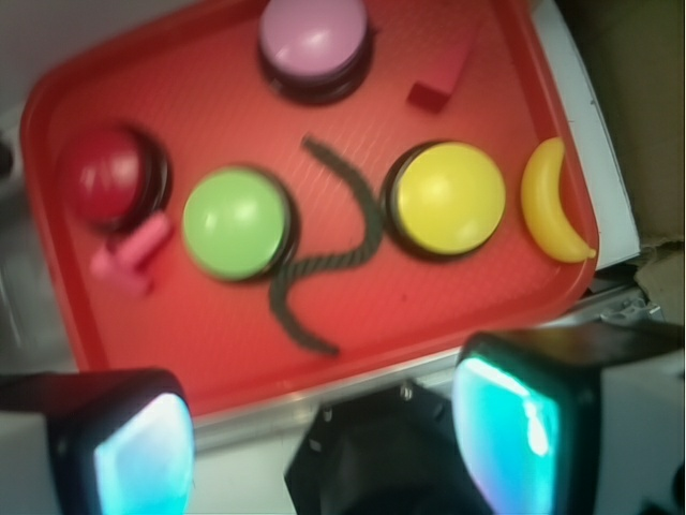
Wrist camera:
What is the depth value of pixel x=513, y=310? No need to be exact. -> 0.26 meters
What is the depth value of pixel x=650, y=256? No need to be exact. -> 0.26 meters
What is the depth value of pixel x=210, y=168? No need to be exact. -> 0.27 meters
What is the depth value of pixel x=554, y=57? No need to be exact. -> 0.26 meters
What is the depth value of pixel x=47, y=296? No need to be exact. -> 0.29 meters
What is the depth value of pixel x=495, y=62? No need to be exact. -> 0.26 meters
